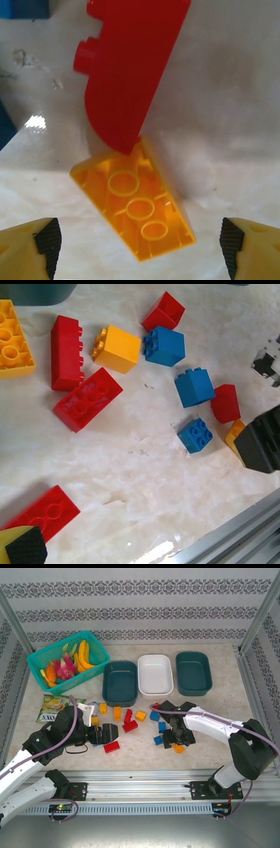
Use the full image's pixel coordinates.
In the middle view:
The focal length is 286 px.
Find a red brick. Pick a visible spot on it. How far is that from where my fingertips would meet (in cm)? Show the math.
Where the fingertips would meet: at (183, 542), depth ≈ 9.4 cm
Red brick: at (42, 514), depth ≈ 23.1 cm
Ahead = object depth − fingertip depth = 23.1 − 9.4 = 13.7 cm
Right of the fingertips ≈ -11.4 cm
Down from the fingertips ≈ 2.8 cm
Distance = √(ahead² + right² + down²) = √(13.7² + (-11.4)² + 2.8²) = 18.0 cm
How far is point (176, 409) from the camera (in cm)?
36.4
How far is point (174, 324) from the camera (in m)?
0.336
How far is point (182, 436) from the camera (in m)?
0.351
